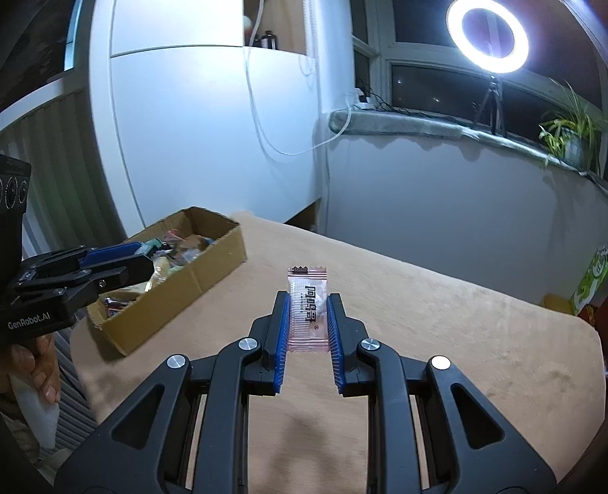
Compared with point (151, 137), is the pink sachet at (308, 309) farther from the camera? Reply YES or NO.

NO.

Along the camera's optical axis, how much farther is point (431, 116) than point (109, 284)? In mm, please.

984mm.

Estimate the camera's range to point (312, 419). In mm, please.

163mm.

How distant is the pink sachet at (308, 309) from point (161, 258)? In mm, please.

276mm.

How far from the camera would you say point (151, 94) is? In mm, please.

277mm.

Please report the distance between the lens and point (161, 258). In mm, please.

295mm.

